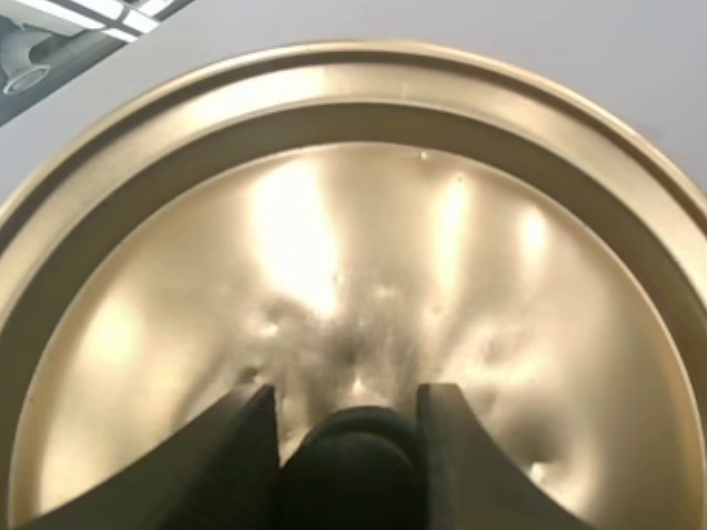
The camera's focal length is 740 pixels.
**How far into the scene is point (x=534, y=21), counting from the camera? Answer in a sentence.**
Point (x=534, y=21) sits about 508 millimeters away.

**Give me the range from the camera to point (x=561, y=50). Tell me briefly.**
508 millimeters, roughly.

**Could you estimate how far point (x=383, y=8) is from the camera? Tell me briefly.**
Depth: 514 millimeters.

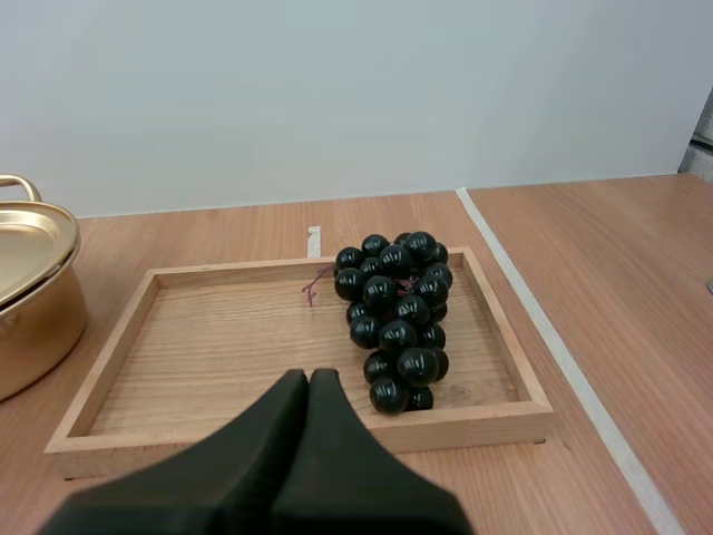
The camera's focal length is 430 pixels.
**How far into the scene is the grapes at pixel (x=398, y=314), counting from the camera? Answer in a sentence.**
The grapes at pixel (x=398, y=314) sit about 245 millimeters away.

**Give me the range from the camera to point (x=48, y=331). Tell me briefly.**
280 millimeters, roughly.

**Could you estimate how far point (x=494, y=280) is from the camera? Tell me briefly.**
Depth: 351 millimeters.

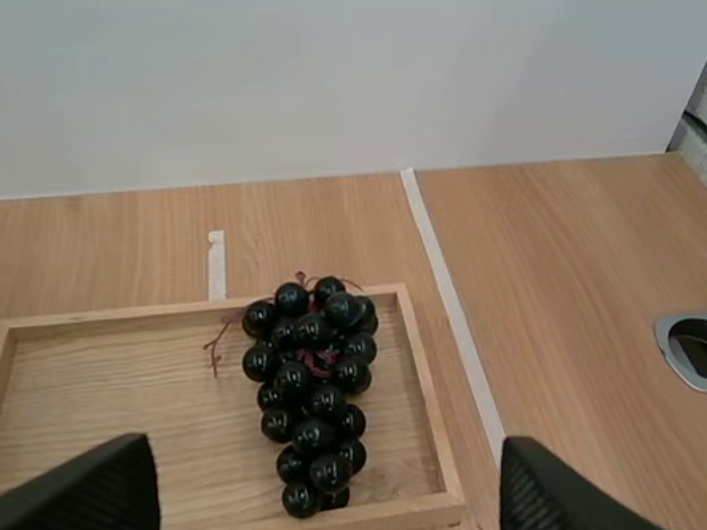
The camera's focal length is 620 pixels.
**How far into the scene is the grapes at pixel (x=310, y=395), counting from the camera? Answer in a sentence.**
The grapes at pixel (x=310, y=395) sit about 328 millimeters away.

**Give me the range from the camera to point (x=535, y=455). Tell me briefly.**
99 millimeters, roughly.

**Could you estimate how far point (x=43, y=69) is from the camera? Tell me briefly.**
Depth: 441 millimeters.

